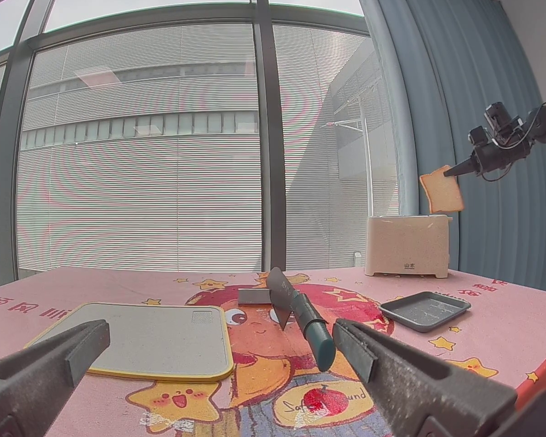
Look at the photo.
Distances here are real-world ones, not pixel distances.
Operator: how far apart the point at column 340, row 368 and the point at column 92, row 277
Robot: Roughly 57.4cm.
Operator: Between the point at column 383, row 42 and the point at column 273, row 304, what's the distance?
Robot: It's about 120.9cm.
Operator: In terms of depth, which comes first from the camera: the point at column 221, row 259 or the point at column 273, row 304?
Robot: the point at column 273, row 304
Operator: Depth check: is the point at column 383, row 42 in front of the point at column 340, row 368 from the camera's point of view? Write 1 for yes and 0 for no.
Robot: 0
